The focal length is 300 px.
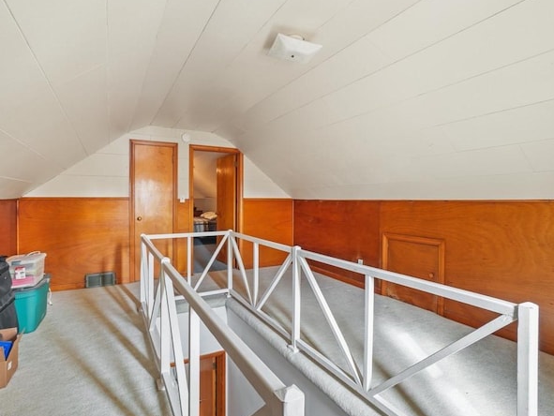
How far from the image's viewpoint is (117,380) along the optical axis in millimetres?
1834

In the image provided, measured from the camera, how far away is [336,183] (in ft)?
11.8

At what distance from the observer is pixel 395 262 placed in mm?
3329

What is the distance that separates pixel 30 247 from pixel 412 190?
166 inches

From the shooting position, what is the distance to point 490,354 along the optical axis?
7.20ft

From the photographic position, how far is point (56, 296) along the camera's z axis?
3311 mm

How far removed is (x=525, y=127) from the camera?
5.80ft

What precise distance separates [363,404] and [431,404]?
38cm

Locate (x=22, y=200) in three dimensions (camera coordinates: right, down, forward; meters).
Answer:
(-2.86, -0.09, 3.25)

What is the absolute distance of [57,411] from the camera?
5.13ft

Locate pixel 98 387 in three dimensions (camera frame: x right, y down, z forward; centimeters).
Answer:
(-109, 110, 177)

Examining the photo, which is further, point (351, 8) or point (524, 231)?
point (524, 231)

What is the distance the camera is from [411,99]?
1993mm

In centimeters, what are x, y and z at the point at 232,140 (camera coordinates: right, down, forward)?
(-65, -97, 425)

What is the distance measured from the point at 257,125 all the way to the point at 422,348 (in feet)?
8.65

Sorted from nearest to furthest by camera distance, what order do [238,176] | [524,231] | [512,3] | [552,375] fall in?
[512,3] → [552,375] → [524,231] → [238,176]

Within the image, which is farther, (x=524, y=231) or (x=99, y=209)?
(x=99, y=209)

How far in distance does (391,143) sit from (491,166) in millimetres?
707

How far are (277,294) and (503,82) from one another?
2698 millimetres

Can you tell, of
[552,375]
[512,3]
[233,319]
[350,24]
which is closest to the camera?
[512,3]

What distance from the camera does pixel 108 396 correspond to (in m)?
1.68

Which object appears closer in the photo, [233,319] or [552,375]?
[552,375]

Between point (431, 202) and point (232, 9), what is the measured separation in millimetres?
2498
